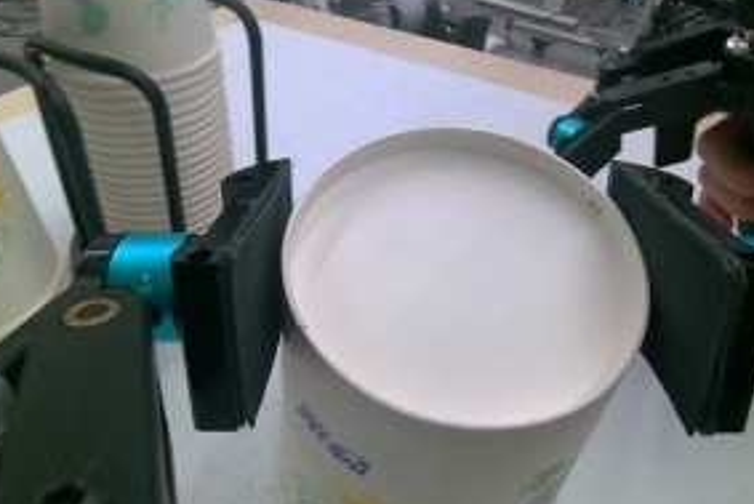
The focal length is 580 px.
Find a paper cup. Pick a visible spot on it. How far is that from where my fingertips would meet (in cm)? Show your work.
Where the fingertips would meet: at (446, 235), depth ≈ 11.4 cm
Paper cup: at (464, 281), depth ≈ 8.9 cm
Forward = object depth − fingertip depth = 8.9 − 11.4 = -2.5 cm
Right of the fingertips ≈ 0.1 cm
Down from the fingertips ≈ 0.6 cm
Straight-line distance = √(forward² + right² + down²) = √((-2.5)² + 0.1² + 0.6²) = 2.6 cm
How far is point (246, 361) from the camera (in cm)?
8.0
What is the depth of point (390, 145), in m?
0.103
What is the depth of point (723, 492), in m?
0.235
